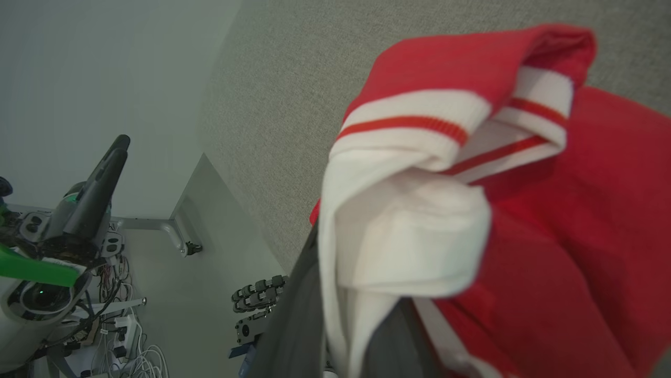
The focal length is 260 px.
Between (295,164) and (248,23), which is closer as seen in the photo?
(295,164)

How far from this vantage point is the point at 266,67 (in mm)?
329

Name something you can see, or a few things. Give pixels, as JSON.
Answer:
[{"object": "white cloth", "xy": [414, 231]}]

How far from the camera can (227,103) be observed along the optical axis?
15.28 inches

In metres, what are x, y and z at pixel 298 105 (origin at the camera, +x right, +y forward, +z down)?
(-0.041, 0.276, -0.087)

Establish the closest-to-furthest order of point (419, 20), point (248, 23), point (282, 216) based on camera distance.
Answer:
1. point (419, 20)
2. point (282, 216)
3. point (248, 23)

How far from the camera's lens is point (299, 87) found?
280 mm

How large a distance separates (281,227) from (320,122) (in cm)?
11.6

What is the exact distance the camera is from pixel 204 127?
17.25 inches

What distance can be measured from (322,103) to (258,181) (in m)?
0.124

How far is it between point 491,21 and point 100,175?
32.4 centimetres

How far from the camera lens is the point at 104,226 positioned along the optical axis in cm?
22.4

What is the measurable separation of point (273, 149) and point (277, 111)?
45 mm

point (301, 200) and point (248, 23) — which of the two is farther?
point (248, 23)

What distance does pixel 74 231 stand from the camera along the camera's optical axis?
0.206m

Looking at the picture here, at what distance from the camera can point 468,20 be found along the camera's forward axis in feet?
0.581

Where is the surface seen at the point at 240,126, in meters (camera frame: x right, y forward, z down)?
(-0.130, 0.350, -0.083)

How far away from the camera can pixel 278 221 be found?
27.8 centimetres
